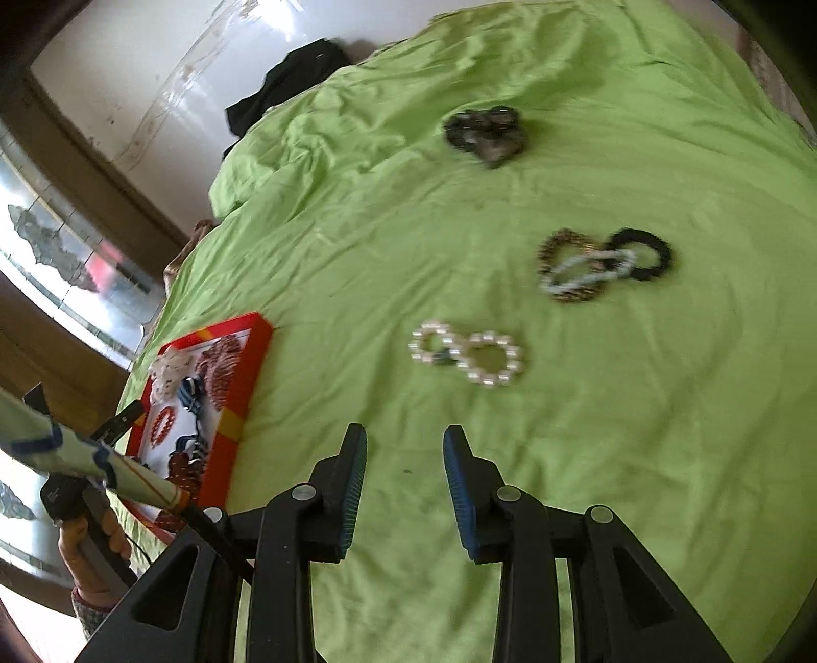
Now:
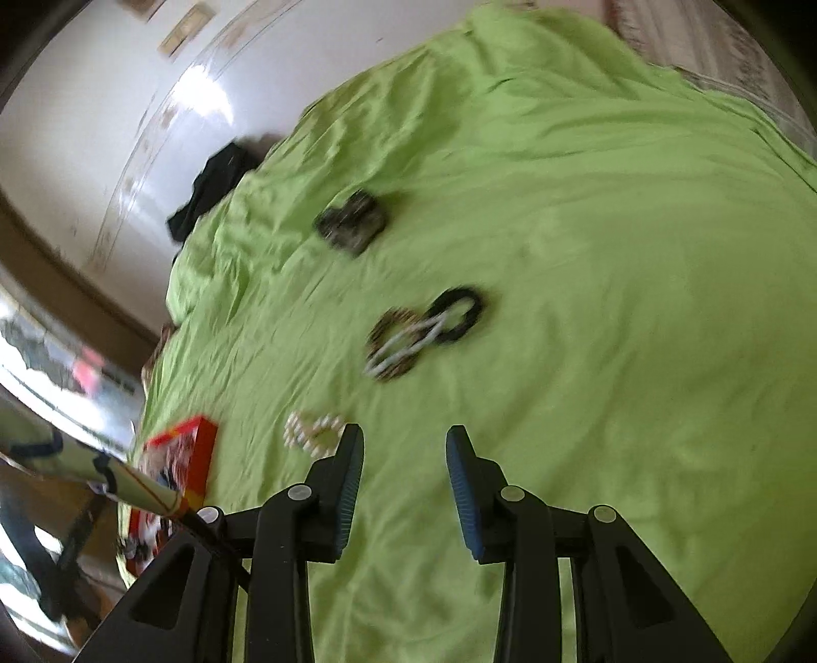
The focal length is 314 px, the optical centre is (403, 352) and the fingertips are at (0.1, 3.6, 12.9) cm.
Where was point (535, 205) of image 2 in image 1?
[697, 184]
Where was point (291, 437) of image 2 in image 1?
[425, 352]
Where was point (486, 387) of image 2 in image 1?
[685, 336]
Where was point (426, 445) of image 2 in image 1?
[629, 384]
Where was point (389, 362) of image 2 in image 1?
[582, 283]
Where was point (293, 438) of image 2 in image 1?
[429, 354]
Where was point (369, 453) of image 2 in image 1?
[549, 383]
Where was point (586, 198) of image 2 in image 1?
[740, 197]
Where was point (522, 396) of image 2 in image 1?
[718, 353]
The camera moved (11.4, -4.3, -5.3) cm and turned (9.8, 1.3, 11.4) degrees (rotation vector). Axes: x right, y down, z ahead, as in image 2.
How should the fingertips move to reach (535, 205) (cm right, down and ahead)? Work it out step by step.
In image 1: (697, 184)
Lens distortion: too large to triangulate
Depth ~ 25.1 cm
Right of the camera ~ 12.4 cm
Down from the camera ~ -13.7 cm
Offset = (right, down, depth) - fingertips = (12.4, -13.7, 25.1) - (0.1, 3.6, 12.9) = (12.3, -17.3, 12.2) cm
If I closed now, would that point be between the fingertips? no
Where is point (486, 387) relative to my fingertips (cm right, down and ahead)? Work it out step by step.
In image 1: (685, 336)
Lens distortion: too large to triangulate
Depth ~ 19.4 cm
Right of the camera ~ 5.3 cm
Down from the camera ~ 2.3 cm
Offset = (right, down, depth) - fingertips = (5.3, 2.3, 19.4) - (0.1, 3.6, 12.9) = (5.2, -1.3, 6.5) cm
If I closed now, would that point be between the fingertips? no
